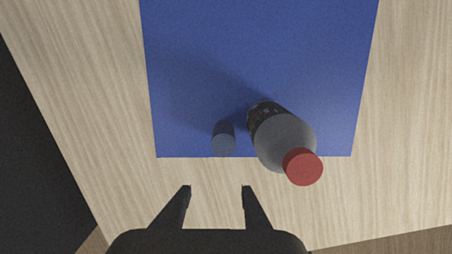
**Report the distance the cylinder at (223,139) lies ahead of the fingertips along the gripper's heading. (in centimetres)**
The cylinder at (223,139) lies ahead of the gripper tips, along the gripper axis, by 10.0 centimetres.

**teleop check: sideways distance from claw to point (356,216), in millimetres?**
The side-to-side move that centers the gripper on point (356,216) is 252 millimetres to the right.

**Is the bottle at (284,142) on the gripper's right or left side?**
To center on the bottle at (284,142), the arm must translate right.

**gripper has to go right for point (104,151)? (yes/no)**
no

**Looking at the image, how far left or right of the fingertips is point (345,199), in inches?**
The side-to-side move that centers the gripper on point (345,199) is 8.8 inches to the right.

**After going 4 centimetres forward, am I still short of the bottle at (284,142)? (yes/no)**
no

